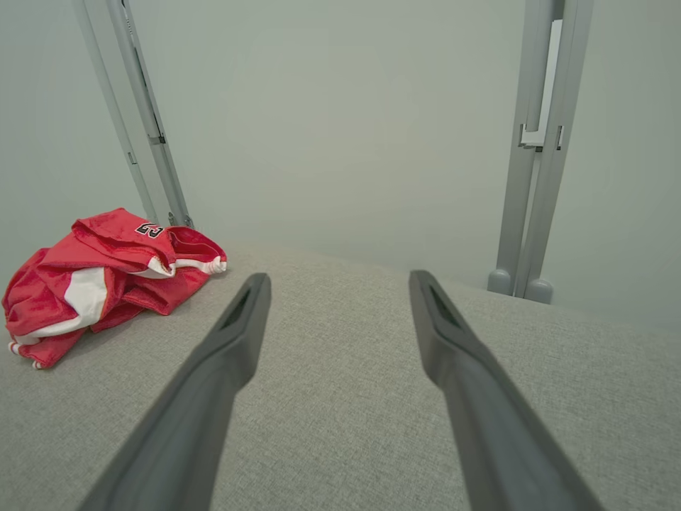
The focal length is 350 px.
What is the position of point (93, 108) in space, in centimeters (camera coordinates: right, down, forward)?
(-67.1, -40.2, 91.5)

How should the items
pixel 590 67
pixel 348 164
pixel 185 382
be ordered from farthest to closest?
pixel 348 164 > pixel 590 67 > pixel 185 382

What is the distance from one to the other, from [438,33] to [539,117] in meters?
0.208

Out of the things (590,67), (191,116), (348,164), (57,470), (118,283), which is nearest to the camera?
(57,470)

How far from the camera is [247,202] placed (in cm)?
98.6

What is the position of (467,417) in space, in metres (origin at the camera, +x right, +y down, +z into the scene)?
(0.026, 0.033, 0.071)

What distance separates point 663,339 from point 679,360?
0.030m

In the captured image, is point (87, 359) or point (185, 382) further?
point (87, 359)

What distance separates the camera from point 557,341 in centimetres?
31.3

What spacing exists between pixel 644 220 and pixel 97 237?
2.403 feet

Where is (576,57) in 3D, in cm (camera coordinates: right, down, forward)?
(32.0, -26.9, 47.5)

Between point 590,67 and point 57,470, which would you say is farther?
point 590,67

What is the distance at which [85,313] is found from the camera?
13.60 inches

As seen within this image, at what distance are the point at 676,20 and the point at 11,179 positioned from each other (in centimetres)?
125.0

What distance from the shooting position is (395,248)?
0.774 m

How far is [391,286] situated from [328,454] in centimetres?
22.4

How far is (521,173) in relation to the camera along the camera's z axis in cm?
58.0

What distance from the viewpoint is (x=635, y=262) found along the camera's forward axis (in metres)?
0.533

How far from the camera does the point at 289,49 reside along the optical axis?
2.347 ft

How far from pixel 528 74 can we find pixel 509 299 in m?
0.350

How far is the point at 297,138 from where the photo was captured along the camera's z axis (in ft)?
2.615

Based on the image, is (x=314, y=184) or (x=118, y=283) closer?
(x=118, y=283)

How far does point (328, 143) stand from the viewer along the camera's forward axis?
75.8 centimetres
